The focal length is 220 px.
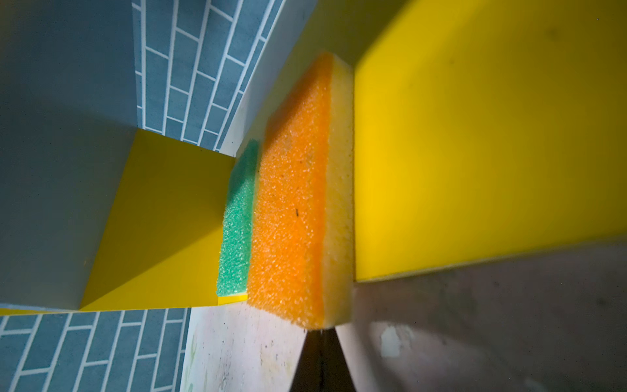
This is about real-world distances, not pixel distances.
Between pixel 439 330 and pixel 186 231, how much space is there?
282mm

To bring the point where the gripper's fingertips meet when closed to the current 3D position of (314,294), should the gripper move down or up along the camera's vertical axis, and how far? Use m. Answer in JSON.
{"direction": "up", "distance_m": 0.020}

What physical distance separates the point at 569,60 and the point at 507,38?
1.7cm

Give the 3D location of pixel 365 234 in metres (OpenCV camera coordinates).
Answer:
(0.019, 0.011, 0.090)

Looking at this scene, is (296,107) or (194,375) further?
(194,375)

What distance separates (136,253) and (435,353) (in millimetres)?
281

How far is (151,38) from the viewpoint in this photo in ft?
1.278

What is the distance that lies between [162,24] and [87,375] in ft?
2.068

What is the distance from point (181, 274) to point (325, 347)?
0.799 feet

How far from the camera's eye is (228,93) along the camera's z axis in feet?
1.627

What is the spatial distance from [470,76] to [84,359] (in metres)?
0.709

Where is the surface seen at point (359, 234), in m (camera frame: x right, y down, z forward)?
(0.017, 0.012, 0.093)

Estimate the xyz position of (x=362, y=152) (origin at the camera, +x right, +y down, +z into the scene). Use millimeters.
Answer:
(20, -22, 101)

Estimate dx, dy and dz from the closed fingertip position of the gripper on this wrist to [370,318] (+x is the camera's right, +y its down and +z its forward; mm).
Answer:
(23, -5, 1)

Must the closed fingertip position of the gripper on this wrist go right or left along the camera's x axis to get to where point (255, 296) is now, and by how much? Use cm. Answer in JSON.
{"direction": "left", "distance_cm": 3.5}

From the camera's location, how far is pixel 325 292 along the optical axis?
0.267 ft

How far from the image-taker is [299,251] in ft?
0.303

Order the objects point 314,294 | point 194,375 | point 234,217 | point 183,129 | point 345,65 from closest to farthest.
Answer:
point 314,294, point 345,65, point 234,217, point 194,375, point 183,129

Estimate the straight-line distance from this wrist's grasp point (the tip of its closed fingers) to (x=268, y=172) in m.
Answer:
0.092

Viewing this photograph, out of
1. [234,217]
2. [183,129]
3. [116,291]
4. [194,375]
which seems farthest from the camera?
[183,129]

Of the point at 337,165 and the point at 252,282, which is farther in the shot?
the point at 252,282

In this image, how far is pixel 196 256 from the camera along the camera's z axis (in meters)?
0.270

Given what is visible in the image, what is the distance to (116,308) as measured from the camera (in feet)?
0.708

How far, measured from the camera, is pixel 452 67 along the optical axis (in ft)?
0.236

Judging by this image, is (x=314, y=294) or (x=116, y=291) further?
(x=116, y=291)

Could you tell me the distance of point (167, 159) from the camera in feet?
0.908

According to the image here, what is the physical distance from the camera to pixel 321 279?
0.269 ft
